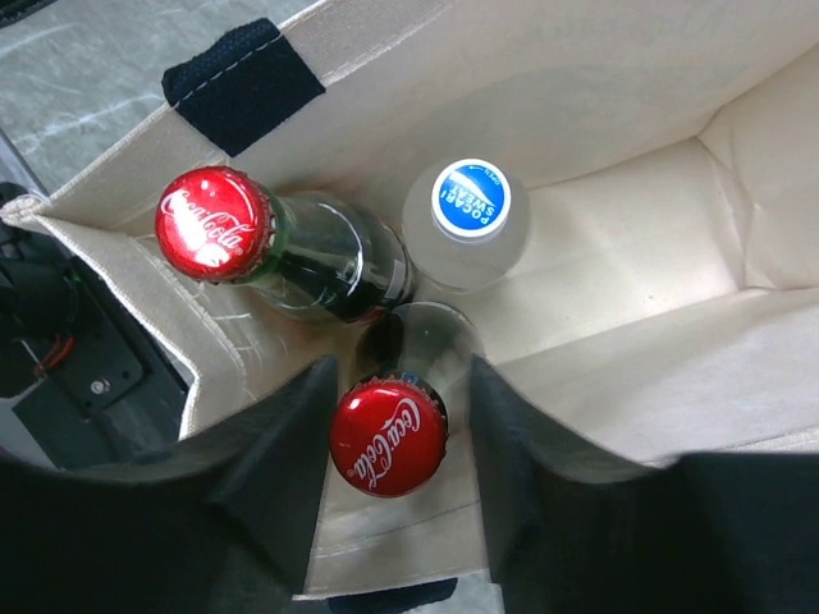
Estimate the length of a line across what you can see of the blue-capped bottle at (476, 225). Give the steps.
Real size ≈ 5.8 cm
Edges: (403, 225), (529, 225)
Apparent size = 529 - 403 = 126 px
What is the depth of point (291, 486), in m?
0.101
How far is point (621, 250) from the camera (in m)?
0.385
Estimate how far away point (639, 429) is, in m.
0.179
